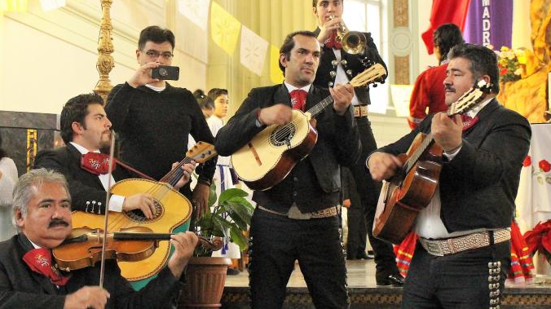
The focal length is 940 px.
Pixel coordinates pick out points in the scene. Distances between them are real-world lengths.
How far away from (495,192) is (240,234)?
2.34 metres

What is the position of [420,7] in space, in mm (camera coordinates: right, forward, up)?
(2261, 14803, 2282)

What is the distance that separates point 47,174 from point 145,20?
22.6ft

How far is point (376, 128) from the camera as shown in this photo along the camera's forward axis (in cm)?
1436

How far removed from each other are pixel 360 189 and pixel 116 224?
1911 millimetres

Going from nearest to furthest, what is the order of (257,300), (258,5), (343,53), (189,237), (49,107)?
(189,237) → (257,300) → (343,53) → (49,107) → (258,5)

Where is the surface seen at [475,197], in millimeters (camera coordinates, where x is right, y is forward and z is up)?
(761, 3629, -165)

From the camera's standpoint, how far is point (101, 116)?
4.35 m

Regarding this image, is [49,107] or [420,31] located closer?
[49,107]

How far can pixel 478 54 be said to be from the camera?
376 cm

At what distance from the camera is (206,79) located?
12.1 metres

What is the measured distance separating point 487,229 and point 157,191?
1504 millimetres

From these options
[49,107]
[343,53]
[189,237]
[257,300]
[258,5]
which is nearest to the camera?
[189,237]

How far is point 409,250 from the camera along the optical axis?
6065 millimetres

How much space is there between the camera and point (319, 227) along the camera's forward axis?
14.4 feet

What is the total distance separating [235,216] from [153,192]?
1408 mm

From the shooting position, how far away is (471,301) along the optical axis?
3.54 m

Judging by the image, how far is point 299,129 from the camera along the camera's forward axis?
427cm

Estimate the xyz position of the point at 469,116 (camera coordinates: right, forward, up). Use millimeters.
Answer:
(771, 3786, 152)

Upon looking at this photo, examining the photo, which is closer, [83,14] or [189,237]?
[189,237]

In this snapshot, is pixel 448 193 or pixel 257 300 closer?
pixel 448 193

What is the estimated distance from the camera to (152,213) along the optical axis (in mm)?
4121

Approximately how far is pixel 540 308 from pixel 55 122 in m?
3.01
